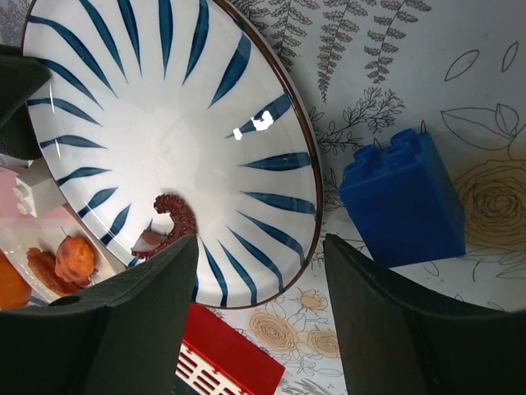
1. Which direction, right or left, would a robot push the plate seen at (167, 98) to get it to the blue block seen at (397, 192)?
(1) left
(2) right
(2)
2. Direction in the image for moving the plate seen at (167, 98) to the blue block seen at (397, 192)? Choose up or down.
(1) up
(2) down
(2)
3. The plate seen at (167, 98) stays put; to reach it, must the blue block seen at (397, 192) move farther from the camera or closer to it?
(1) farther
(2) closer
(1)
